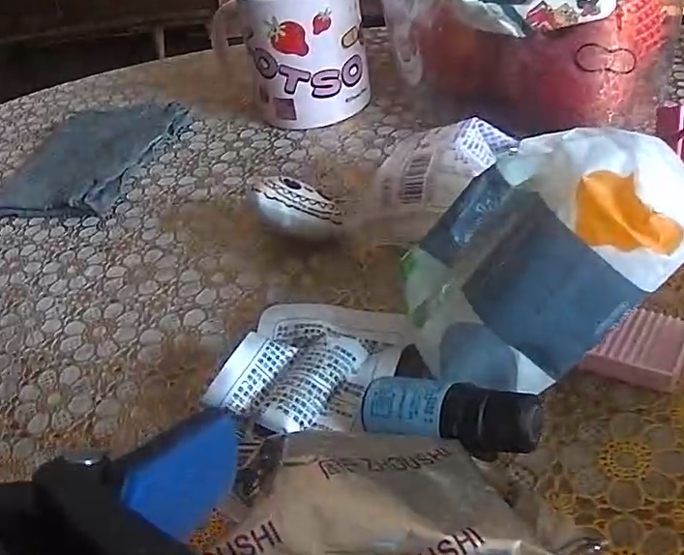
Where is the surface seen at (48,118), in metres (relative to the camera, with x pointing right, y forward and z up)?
(-0.266, 0.597, 0.137)

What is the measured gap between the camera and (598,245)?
0.718 ft

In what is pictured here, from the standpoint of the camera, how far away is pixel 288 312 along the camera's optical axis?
314 millimetres

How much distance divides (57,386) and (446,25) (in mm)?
297

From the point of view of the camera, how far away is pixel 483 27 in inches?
15.62

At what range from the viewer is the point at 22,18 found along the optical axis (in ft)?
6.872

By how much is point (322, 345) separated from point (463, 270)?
0.066 m

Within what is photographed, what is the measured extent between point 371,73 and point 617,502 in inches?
15.77

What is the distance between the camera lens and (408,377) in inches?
10.58

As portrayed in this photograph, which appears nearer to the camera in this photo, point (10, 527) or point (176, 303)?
point (10, 527)

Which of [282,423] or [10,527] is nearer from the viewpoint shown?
[10,527]

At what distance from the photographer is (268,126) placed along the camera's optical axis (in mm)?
497

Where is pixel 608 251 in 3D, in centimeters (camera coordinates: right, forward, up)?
(8.4, 21.8, 0.8)

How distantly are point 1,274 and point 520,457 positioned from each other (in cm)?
32.5

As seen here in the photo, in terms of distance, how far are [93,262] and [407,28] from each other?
9.29 inches

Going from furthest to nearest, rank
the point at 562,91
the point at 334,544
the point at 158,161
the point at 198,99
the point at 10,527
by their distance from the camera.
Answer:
the point at 198,99 > the point at 158,161 > the point at 562,91 > the point at 334,544 > the point at 10,527

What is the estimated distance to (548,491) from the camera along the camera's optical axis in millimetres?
232

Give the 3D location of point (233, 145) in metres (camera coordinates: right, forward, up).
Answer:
(-0.075, 0.480, 0.088)

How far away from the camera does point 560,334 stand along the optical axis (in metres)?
0.234

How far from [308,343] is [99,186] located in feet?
0.732

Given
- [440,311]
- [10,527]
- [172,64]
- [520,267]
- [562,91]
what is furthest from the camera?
[172,64]

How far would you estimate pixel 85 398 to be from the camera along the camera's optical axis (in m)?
0.311
